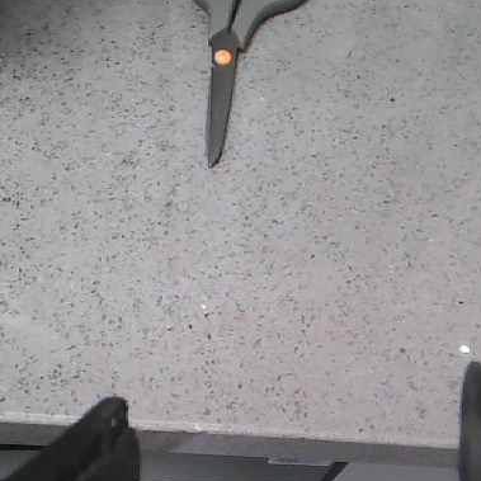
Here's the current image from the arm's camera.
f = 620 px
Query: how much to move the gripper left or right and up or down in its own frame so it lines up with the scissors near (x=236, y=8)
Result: 4.1 centimeters left and 8.5 centimeters up
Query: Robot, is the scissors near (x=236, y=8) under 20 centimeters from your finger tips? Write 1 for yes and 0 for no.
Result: 0
